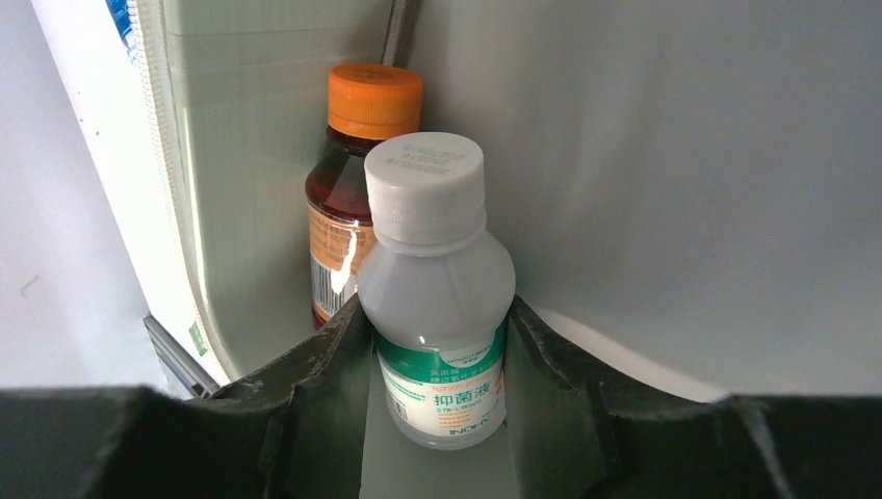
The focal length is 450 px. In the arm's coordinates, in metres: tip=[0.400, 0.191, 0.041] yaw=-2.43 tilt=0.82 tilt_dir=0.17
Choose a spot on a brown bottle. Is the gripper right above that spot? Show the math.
Brown bottle: at (374, 93)
Where the gripper would land: (484, 273)
Gap right in the picture ≈ -0.019 m
Gap up in the picture ≈ 0.065 m
Picture right, in the arm's axes = (cos(yaw), sin(yaw)) = (cos(-2.43), sin(-2.43)) = (-0.757, -0.653)
Picture up, in the arm's axes = (-sin(yaw), cos(yaw)) = (0.653, -0.757)
Move = gap right × picture right + gap up × picture up = -0.019 × (-0.757, -0.653) + 0.065 × (0.653, -0.757) = (0.057, -0.037) m
Target = tip + move = (0.400, 0.191) + (0.057, -0.037) = (0.457, 0.154) m
Distance to move = √(0.057² + (-0.037)²) = 0.068 m
Lined up (within 0.02 m)? 0.068 ≥ 0.02, so no
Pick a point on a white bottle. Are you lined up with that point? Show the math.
White bottle: at (436, 274)
Where the gripper would land: (484, 273)
Gap right in the picture ≈ 0.020 m, after correcting for the viewing angle (in raw pixels, the point is left of the landing spot)
Gap up in the picture ≈ 0.030 m
Picture right, in the arm's axes = (cos(yaw), sin(yaw)) = (cos(-2.43), sin(-2.43)) = (-0.757, -0.653)
Picture up, in the arm's axes = (-sin(yaw), cos(yaw)) = (0.653, -0.757)
Move = gap right × picture right + gap up × picture up = 0.020 × (-0.757, -0.653) + 0.030 × (0.653, -0.757) = (0.004, -0.036) m
Target = tip + move = (0.400, 0.191) + (0.004, -0.036) = (0.404, 0.155) m
Distance to move = √(0.004² + (-0.036)²) = 0.036 m
Lined up (within 0.02 m)? 0.036 ≥ 0.02, so no
